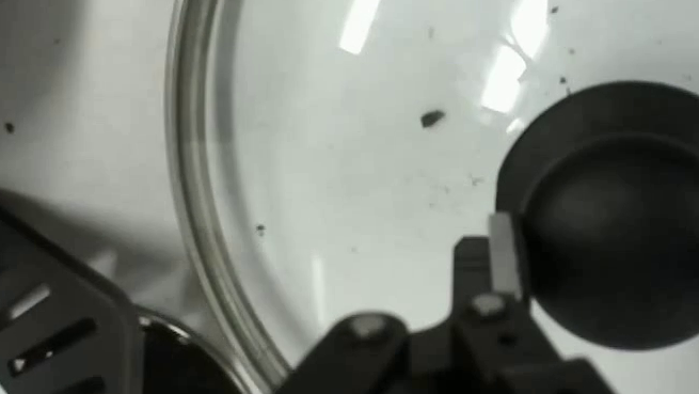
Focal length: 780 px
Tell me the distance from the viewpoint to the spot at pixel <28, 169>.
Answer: Depth: 278mm.
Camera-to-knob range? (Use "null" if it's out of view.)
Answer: It's 154mm away.
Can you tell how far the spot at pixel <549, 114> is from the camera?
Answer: Estimated at 179mm.
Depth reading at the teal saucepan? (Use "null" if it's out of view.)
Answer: null
